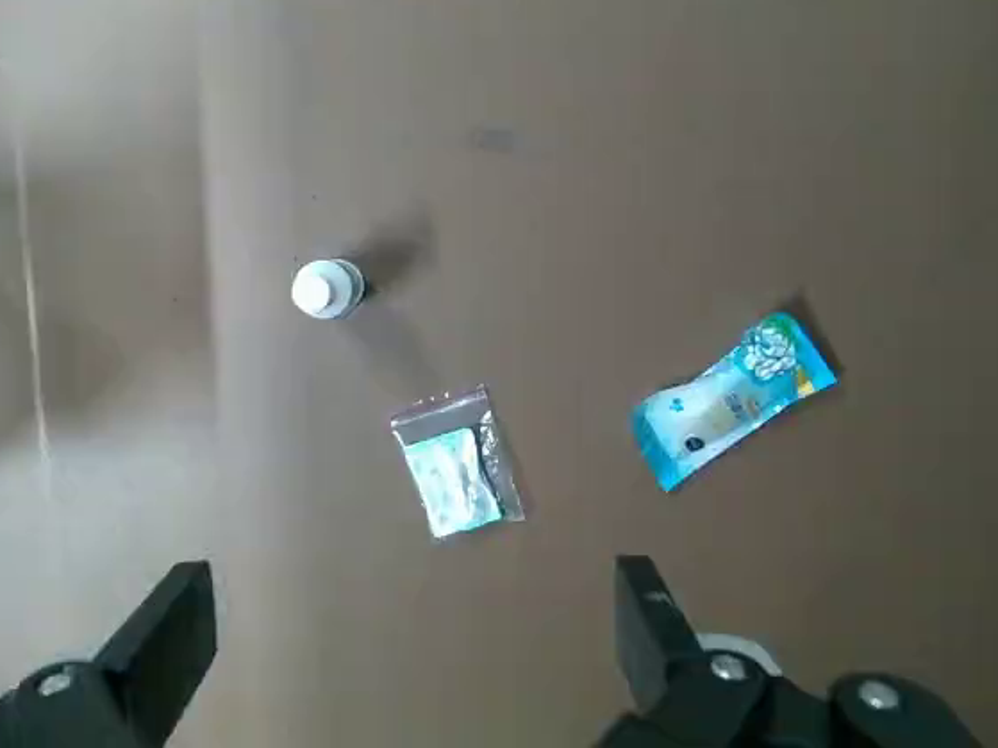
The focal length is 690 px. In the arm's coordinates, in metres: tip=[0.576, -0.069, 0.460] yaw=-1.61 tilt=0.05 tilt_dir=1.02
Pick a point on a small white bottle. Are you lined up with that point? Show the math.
Small white bottle: pixel (325, 284)
Spot straight below the gripper: (474, 339)
Gap right in the picture ~ -0.108 m
Gap up in the picture ~ 0.051 m
Picture right, in the arm's axes = (cos(yaw), sin(yaw)) = (cos(-1.61), sin(-1.61)) = (-0.039, -0.999)
Picture up, in the arm's axes = (-sin(yaw), cos(yaw)) = (0.999, -0.039)
Move = gap right * picture right + gap up * picture up = -0.108 * (-0.039, -0.999) + 0.051 * (0.999, -0.039) = (0.055, 0.106) m
Target = tip + move = (0.576, -0.069) + (0.055, 0.106) = (0.631, 0.037) m
Length of the move = sqrt(0.055**2 + 0.106**2) = 0.119 m
Lined up (within 0.02 m)? 0.119 >= 0.02, so no
